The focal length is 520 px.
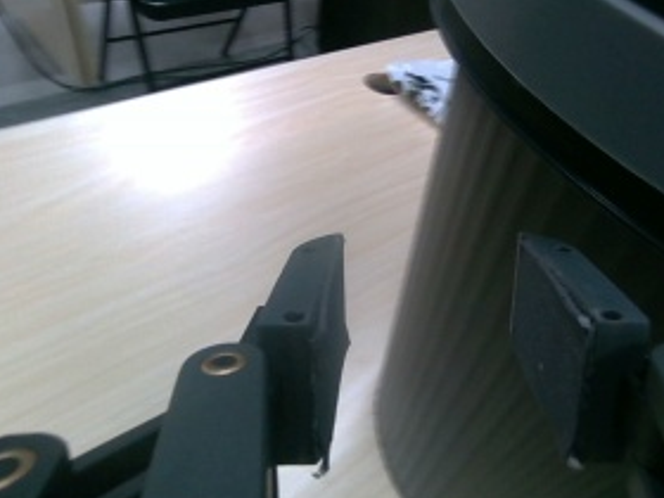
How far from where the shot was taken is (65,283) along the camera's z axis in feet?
1.22

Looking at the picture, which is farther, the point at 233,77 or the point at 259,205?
the point at 233,77

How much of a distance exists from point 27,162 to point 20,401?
0.717 ft

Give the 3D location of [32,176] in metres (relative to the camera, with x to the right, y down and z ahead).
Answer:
(-0.240, -0.059, 0.436)

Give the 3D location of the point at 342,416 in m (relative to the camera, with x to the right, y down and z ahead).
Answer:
(0.007, 0.106, 0.328)

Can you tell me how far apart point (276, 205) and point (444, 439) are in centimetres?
27.4

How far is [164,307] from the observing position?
1.205 ft

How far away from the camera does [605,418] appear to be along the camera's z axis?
7.1 cm

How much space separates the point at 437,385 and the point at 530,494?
0.05 metres

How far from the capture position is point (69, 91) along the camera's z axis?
157.9cm

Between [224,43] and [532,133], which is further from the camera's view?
[224,43]

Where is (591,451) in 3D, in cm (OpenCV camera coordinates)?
(3.8, 3.0, 7.3)

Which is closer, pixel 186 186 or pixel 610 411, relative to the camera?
pixel 610 411

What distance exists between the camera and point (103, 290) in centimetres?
37.0

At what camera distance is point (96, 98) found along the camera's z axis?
1.58m

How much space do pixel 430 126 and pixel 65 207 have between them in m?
0.36

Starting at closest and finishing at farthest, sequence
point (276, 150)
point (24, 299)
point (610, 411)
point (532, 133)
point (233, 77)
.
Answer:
point (610, 411) → point (532, 133) → point (24, 299) → point (276, 150) → point (233, 77)

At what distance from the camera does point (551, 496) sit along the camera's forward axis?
0.583ft

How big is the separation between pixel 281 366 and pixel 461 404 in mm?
143

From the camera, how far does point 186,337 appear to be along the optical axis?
13.90 inches

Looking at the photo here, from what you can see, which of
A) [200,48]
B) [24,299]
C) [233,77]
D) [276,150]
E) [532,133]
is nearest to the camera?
[532,133]

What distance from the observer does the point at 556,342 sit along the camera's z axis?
0.08 metres

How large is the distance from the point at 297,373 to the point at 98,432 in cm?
27.9
